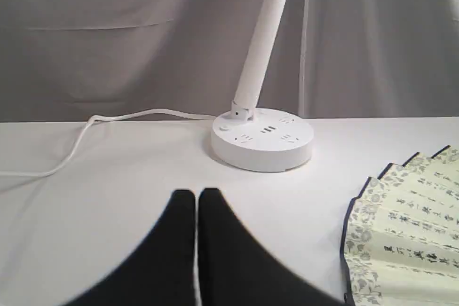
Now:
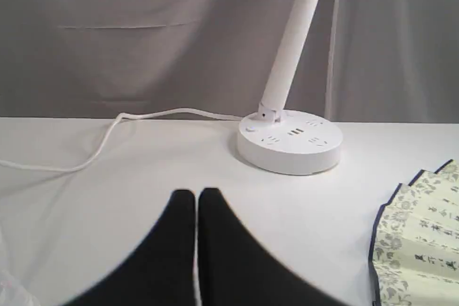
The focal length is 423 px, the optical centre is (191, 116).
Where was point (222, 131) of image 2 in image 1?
[196, 131]
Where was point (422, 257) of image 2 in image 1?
[391, 248]
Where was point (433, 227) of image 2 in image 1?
[401, 218]
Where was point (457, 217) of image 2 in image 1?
[424, 208]
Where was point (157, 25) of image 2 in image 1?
[130, 26]
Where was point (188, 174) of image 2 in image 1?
[164, 175]
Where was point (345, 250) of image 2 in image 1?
[317, 244]
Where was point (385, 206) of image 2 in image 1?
[355, 200]
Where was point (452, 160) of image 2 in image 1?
[418, 153]
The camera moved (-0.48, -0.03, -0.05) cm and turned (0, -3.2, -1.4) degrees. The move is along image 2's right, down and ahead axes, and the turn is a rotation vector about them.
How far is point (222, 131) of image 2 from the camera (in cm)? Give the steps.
In image 1: (196, 131)
Lens distortion: small
With the camera's turn undone = (196, 131) rotated by (0, 3.2, 1.4) degrees = (219, 131)
Parallax in x = 219 - 222 = -3 px, too small to triangulate
Depth by eye: about 65.7 cm
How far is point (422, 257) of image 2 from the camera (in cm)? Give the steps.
In image 1: (391, 248)
Lens distortion: small
With the camera's turn undone = (391, 248) rotated by (0, 3.2, 1.4) degrees = (417, 257)
Parallax in x = 417 - 422 = -5 px, too small to triangulate
Depth by eye: about 40.1 cm
